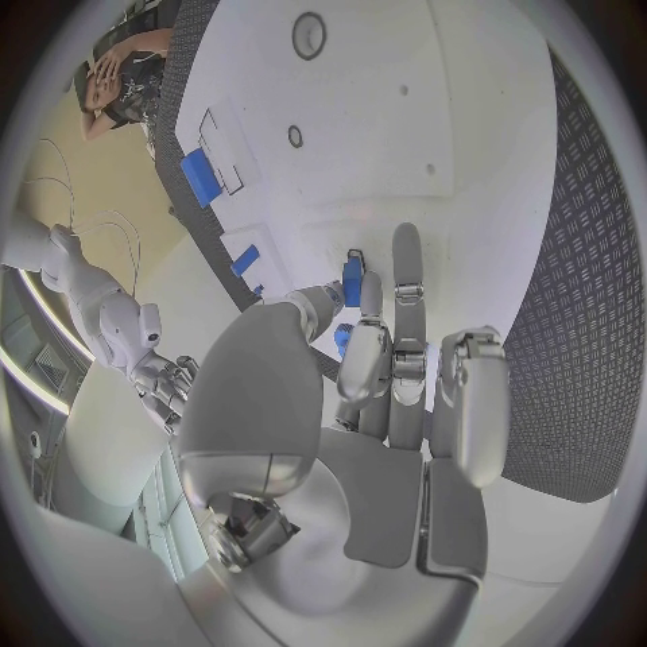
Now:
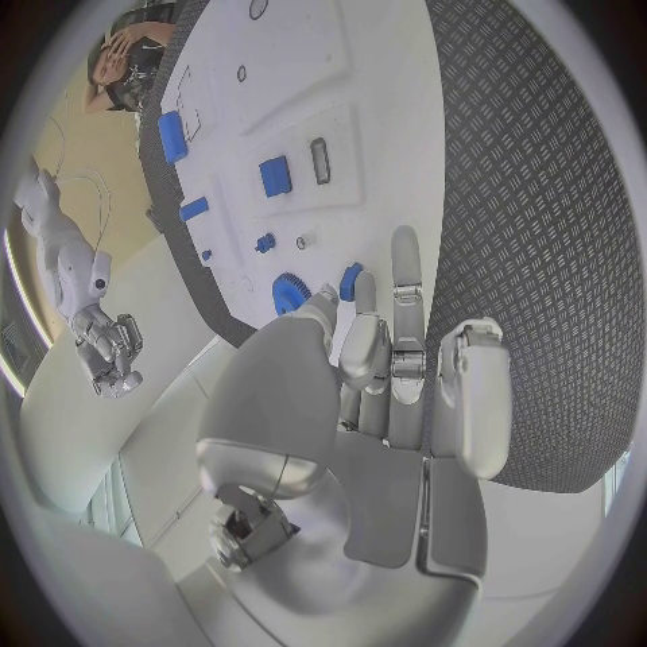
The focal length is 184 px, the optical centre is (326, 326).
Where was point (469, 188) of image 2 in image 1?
[533, 319]
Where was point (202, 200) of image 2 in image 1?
[252, 248]
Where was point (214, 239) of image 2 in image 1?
[267, 279]
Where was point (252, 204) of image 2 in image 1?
[316, 268]
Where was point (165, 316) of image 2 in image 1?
[202, 309]
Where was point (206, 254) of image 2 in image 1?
[258, 289]
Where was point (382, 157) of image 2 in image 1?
[467, 286]
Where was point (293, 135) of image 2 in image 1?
[373, 233]
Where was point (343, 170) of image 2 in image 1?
[426, 285]
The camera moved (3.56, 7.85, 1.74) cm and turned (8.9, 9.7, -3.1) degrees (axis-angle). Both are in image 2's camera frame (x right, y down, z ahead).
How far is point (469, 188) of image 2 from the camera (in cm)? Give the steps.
In image 1: (533, 319)
Lens distortion: too large to triangulate
Depth by eye ≈ 7.3 cm
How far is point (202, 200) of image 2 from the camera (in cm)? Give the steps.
In image 1: (252, 248)
Lens distortion: too large to triangulate
Depth by eye ≈ 18.0 cm
